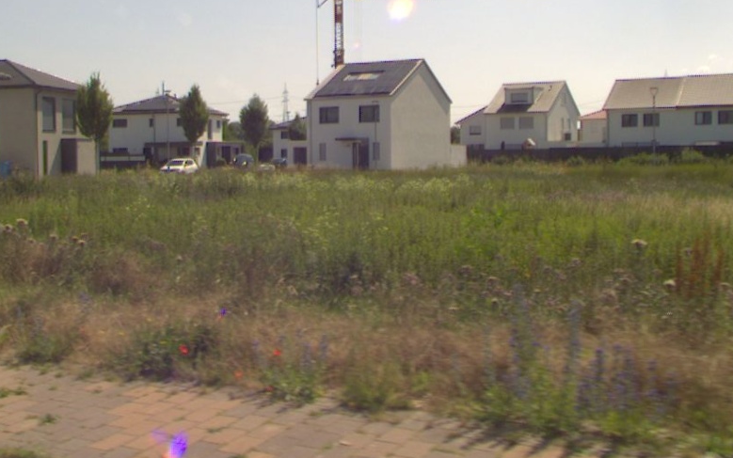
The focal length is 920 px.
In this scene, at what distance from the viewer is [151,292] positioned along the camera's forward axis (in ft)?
28.2

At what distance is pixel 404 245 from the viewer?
46.7 ft

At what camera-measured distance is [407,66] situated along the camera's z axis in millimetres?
77346

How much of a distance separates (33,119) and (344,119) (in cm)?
2542

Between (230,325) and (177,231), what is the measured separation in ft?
31.8

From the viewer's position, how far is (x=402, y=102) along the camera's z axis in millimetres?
74497

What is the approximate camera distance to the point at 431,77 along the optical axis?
3145 inches

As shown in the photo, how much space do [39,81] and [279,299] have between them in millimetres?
57158

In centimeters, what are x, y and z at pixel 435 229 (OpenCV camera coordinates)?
(112, 0, 1584)

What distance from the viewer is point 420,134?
256 ft

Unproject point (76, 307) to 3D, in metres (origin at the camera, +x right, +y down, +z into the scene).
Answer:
(-2.30, 0.60, 7.19)

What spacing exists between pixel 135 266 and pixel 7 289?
1.29m

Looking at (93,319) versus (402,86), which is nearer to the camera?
(93,319)

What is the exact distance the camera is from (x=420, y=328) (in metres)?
6.47

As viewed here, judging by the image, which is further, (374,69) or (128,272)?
(374,69)

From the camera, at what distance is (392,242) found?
14056 millimetres

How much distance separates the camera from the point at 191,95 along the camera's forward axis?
63.1 m

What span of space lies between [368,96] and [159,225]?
197 feet

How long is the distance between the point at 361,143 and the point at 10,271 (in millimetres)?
64078

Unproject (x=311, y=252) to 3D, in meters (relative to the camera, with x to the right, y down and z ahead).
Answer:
(-0.81, 0.32, 13.29)

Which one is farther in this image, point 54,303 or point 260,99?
point 260,99

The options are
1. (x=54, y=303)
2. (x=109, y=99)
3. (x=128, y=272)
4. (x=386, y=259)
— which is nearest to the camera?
(x=54, y=303)

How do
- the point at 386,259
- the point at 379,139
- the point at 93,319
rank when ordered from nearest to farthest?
the point at 93,319 < the point at 386,259 < the point at 379,139
